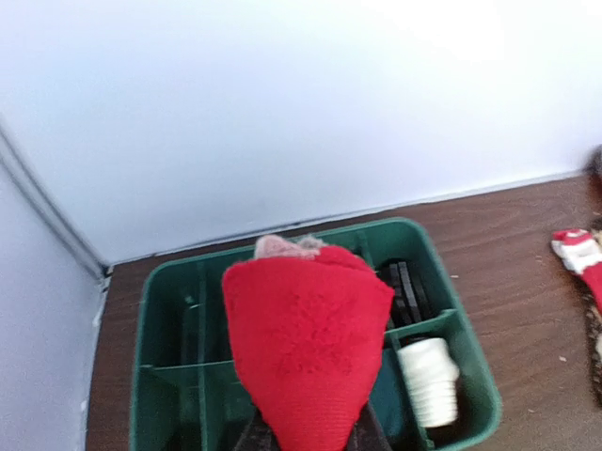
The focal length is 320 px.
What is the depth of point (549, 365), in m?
0.277
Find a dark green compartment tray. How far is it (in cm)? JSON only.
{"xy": [169, 282], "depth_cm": 34.2}
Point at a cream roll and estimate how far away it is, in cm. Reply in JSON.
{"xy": [428, 381], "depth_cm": 24.1}
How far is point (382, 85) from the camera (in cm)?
34.4
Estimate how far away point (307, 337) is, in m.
0.075
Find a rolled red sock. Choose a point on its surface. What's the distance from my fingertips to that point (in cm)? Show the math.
Where the fingertips would meet: pixel (312, 396), depth: about 9.3 cm
Rolled red sock: pixel (306, 343), depth: about 7.4 cm
Forward = object depth - fingertip depth = 7.4 - 9.3 = -1.9 cm
Right of the fingertips: about -0.2 cm
Down from the fingertips: about -2.6 cm
Distance = sqrt(forward^2 + right^2 + down^2) = sqrt((-1.9)^2 + (-0.2)^2 + (-2.6)^2) = 3.2 cm
